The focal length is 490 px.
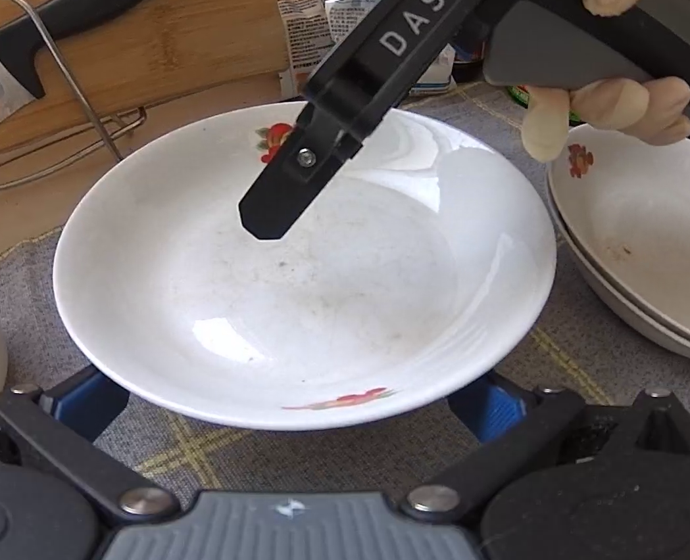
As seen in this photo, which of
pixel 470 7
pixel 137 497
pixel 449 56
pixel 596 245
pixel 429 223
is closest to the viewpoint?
pixel 137 497

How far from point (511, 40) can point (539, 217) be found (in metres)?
0.06

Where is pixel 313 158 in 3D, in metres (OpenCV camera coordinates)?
(-0.009, -0.035, 0.137)

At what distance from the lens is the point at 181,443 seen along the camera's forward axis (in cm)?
17.1

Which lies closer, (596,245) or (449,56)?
(596,245)

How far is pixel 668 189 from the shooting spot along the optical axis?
27.3cm

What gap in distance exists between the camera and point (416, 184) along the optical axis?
0.21 meters

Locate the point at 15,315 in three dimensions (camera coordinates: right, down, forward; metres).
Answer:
(-0.165, 0.021, 0.207)

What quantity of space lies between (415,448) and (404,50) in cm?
13.5

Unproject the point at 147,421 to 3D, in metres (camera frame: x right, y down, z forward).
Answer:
(-0.076, 0.057, 0.176)

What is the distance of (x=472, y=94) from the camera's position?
369mm

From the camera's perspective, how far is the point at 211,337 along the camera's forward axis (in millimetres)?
157

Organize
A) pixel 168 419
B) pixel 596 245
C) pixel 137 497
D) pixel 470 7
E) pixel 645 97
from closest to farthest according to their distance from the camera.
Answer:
pixel 137 497, pixel 470 7, pixel 645 97, pixel 168 419, pixel 596 245

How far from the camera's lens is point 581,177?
0.848 feet

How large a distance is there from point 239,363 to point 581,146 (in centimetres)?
23.1

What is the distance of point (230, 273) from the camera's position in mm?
180

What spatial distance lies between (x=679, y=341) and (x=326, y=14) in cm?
30.0

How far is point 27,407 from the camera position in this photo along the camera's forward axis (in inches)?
3.18

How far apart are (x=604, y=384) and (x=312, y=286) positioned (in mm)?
135

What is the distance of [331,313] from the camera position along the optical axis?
0.17 m

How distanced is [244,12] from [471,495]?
28.3 cm

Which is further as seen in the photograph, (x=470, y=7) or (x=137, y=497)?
(x=470, y=7)

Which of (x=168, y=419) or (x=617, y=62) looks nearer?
(x=617, y=62)
